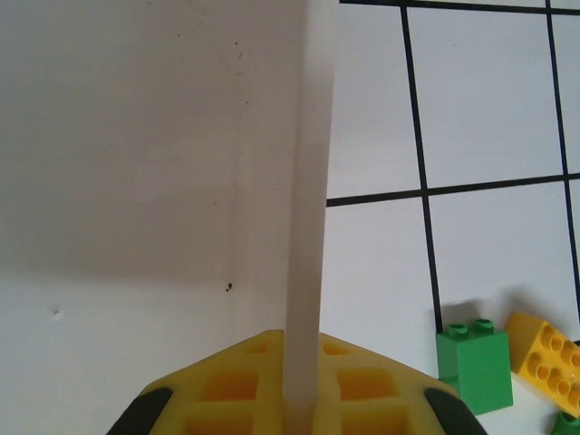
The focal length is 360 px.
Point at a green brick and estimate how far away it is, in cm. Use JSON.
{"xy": [474, 351], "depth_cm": 17.6}
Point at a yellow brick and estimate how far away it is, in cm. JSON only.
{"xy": [545, 358], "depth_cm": 18.2}
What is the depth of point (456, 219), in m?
0.192
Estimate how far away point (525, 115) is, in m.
0.207
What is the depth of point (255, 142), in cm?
16.3
